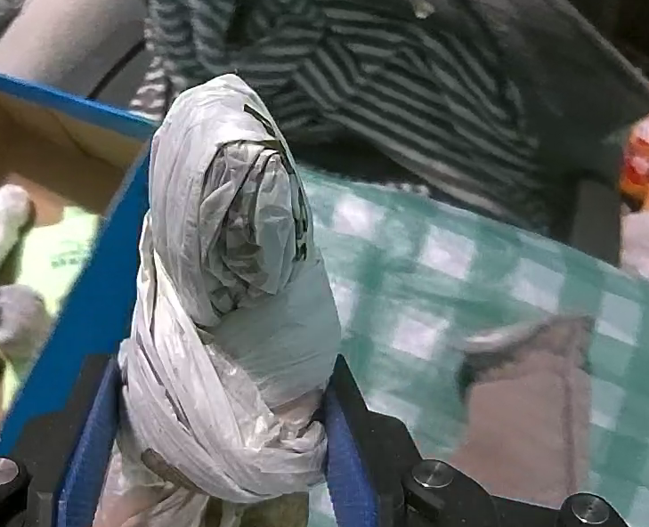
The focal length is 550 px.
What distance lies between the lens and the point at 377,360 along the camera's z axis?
0.364 meters

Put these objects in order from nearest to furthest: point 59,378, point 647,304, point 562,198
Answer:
point 59,378
point 647,304
point 562,198

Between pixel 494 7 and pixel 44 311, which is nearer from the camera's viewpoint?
pixel 44 311

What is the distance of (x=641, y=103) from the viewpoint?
0.403m

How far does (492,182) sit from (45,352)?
48.8 cm

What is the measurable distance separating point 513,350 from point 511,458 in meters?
0.061

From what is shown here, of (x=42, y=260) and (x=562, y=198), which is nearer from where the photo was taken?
(x=42, y=260)

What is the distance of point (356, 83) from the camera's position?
0.552m

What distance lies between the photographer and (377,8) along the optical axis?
50.7 cm

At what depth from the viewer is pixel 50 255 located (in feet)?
1.323

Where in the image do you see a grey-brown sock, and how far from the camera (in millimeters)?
(531, 422), 292 millimeters

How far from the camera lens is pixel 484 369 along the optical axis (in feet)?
1.028

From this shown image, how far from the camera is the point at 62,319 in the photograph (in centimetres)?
27.4

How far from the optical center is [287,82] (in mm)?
583

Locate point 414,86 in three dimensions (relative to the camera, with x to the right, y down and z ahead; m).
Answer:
(0.098, -0.181, 0.549)

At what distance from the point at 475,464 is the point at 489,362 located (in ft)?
0.193

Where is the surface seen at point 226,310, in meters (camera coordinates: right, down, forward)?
(-0.017, 0.008, 0.096)

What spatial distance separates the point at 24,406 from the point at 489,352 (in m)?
0.264
